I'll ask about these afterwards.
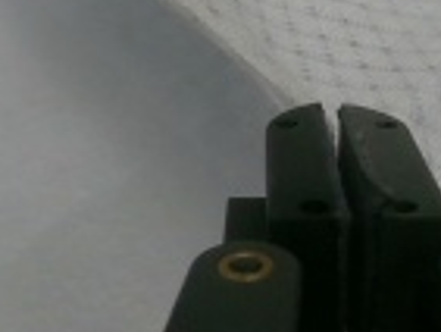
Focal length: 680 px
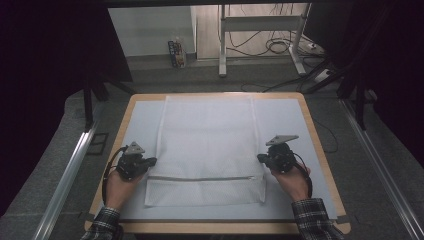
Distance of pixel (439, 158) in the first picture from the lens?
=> about 13 cm
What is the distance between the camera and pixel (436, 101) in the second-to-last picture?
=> about 14 cm
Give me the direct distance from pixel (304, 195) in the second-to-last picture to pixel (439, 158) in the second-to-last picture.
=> about 6 cm
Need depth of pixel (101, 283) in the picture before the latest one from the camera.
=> about 13 cm
